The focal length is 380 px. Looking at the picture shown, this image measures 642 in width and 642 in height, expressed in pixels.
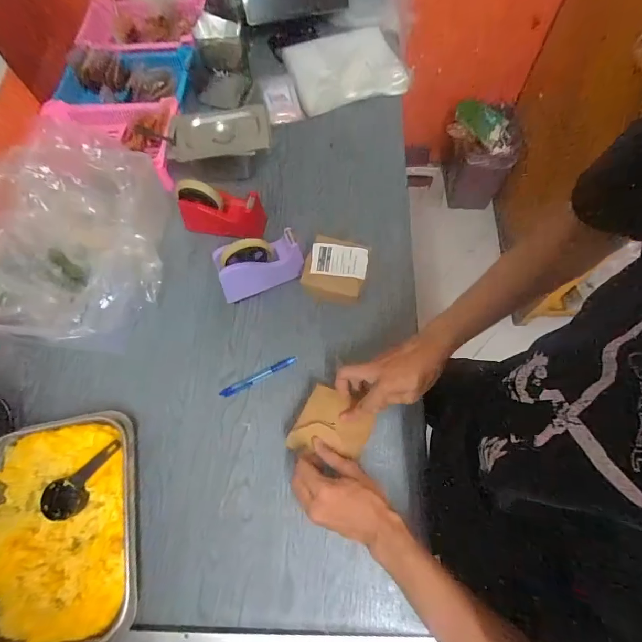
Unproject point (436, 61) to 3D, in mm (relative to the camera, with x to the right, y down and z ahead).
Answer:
(414, -928, 1354)

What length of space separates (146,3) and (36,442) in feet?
3.664

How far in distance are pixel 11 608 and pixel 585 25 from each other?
77.16 inches

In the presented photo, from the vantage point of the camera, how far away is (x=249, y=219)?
720 mm

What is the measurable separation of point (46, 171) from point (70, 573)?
0.631 metres

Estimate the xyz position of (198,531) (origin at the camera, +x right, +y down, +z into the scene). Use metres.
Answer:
(-0.179, 0.306, 0.550)

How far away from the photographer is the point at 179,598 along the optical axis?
0.527m

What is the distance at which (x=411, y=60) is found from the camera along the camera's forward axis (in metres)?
1.306

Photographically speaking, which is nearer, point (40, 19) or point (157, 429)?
point (157, 429)

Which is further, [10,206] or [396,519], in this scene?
[10,206]

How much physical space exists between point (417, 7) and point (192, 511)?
144.9 centimetres

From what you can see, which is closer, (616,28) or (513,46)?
(616,28)

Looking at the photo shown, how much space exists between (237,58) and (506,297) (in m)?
0.858

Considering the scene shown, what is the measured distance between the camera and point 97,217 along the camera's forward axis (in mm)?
664

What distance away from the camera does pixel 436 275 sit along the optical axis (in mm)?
1749

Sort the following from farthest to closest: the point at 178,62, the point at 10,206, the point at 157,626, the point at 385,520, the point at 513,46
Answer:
the point at 513,46
the point at 178,62
the point at 10,206
the point at 157,626
the point at 385,520

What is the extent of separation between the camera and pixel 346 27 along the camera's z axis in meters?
0.936

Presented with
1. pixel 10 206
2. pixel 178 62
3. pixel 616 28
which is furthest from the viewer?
pixel 616 28

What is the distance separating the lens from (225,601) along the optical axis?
52.9cm

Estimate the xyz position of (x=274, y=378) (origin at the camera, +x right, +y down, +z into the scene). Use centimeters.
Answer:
(-8.0, 9.8, 64.1)

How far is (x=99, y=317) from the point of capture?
0.564 metres

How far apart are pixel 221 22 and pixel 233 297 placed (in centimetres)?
66.2

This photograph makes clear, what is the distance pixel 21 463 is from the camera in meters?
0.572
